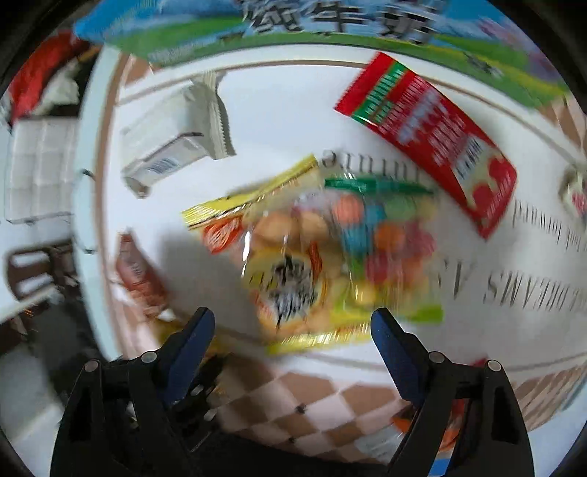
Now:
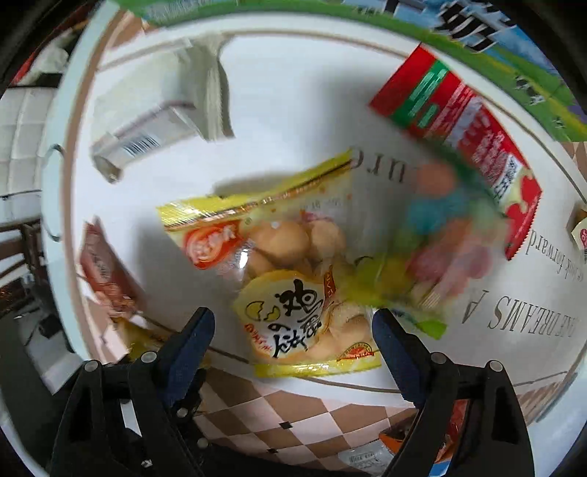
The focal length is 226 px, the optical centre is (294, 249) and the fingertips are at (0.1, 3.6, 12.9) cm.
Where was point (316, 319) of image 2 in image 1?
[309, 289]
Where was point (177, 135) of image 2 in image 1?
[191, 158]
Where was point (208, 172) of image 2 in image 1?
[218, 183]
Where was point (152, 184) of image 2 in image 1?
[175, 196]
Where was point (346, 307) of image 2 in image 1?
[338, 283]
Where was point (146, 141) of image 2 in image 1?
[168, 163]
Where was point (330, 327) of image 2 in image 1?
[325, 300]
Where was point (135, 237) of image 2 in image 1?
[164, 241]
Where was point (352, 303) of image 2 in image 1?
[342, 280]
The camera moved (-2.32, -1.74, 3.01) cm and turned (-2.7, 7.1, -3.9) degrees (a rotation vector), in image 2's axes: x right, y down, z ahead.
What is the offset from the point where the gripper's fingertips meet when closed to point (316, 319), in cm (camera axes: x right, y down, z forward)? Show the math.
In image 1: (309, 289)
Lens distortion: small
With the camera's turn undone = (309, 289) rotated by (2.7, -7.1, 3.9) degrees = (279, 278)
Parallax in y = 278 - 319 = -41 px
Pixels from centre = 278 - 249 = 29 px
Depth = (focal length * move down - pixels from centre * move ahead) / parallax = (226 * (-1.74) - 29 * 3.01) / (-41) = (-393.24 - 87.29) / (-41) = -480.53 / (-41) = 11.7 cm
Right of the camera: about 1.2 cm
Down from the camera: about 3.8 cm
From the fingertips = (right, down, depth) - fingertips = (1.2, 3.8, 11.7) - (0.1, 3.6, 12.9) = (1.1, 0.2, -1.2) cm
Between the fingers? yes
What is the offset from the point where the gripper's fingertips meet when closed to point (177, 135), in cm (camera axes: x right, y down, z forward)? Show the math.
In image 1: (191, 158)
Lens distortion: too large to triangulate
Depth by eye: about 12.2 cm
Right of the camera: about -7.8 cm
Down from the camera: about -7.6 cm
From the fingertips = (right, down, depth) - fingertips = (-7.8, -7.6, 12.2) - (0.1, 3.6, 12.9) = (-7.9, -11.2, -0.7) cm
Between the fingers? no
